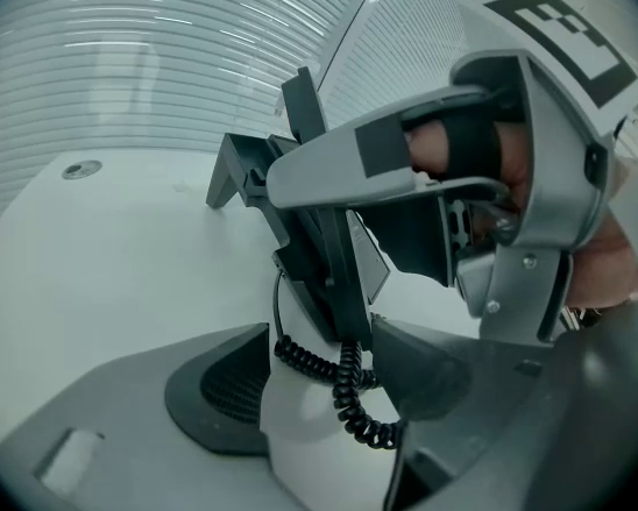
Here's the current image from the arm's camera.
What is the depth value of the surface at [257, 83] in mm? I'd say 258mm.
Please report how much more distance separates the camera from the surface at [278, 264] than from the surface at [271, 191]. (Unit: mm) Depth difference is 26mm.
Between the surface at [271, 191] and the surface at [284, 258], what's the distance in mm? Estimated: 51mm.
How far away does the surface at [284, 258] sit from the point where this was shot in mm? Maybe 131mm.
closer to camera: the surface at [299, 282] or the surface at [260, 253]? The surface at [299, 282] is in front.
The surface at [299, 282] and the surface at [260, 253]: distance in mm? 69mm
